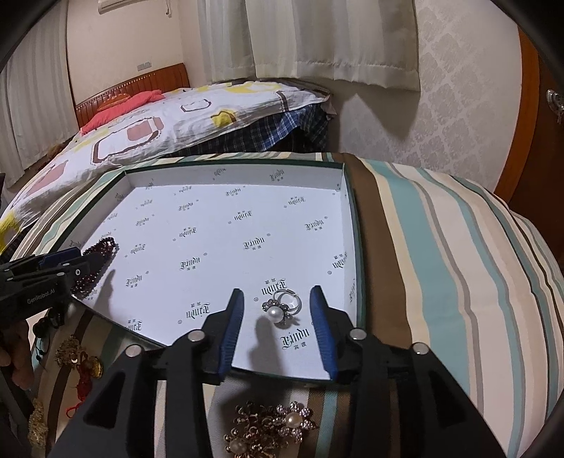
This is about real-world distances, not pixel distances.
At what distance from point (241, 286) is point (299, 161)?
0.15m

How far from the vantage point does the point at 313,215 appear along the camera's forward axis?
0.692 ft

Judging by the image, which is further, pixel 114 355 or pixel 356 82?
pixel 356 82

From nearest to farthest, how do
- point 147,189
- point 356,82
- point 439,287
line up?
point 439,287 < point 147,189 < point 356,82

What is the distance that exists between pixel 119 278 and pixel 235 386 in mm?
151

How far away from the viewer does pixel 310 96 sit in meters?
0.70

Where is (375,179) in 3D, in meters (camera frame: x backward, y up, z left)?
(-0.241, 0.077, -0.125)

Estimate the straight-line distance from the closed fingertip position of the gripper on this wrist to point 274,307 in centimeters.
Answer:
0.5

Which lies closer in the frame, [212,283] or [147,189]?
[212,283]

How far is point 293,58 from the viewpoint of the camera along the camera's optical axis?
62.3cm

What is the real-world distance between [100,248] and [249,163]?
20.4 centimetres

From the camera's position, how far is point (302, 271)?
16.5cm

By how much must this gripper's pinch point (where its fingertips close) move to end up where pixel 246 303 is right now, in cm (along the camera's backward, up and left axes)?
(-1.9, -0.8, 2.1)

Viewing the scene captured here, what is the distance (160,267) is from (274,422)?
15.6 centimetres

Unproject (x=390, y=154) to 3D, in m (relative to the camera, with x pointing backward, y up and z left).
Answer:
(-0.676, 0.323, -0.428)

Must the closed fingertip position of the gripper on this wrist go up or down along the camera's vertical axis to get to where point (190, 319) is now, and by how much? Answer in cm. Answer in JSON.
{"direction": "down", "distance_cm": 2.0}

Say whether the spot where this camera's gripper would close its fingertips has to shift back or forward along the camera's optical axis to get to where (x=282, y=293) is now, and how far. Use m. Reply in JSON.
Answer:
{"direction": "forward", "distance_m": 0.024}

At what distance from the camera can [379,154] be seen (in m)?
0.72

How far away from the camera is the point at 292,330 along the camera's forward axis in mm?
132

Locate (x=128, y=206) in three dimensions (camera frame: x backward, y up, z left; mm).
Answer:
(-255, 51, 211)

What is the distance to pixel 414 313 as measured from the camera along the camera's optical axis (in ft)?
0.42

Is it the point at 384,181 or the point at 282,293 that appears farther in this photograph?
the point at 384,181

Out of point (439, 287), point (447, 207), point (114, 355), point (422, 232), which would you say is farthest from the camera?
point (447, 207)

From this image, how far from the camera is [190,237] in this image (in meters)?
0.20

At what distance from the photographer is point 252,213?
21.9cm

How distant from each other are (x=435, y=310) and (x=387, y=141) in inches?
28.87

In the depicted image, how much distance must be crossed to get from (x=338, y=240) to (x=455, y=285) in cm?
12.0
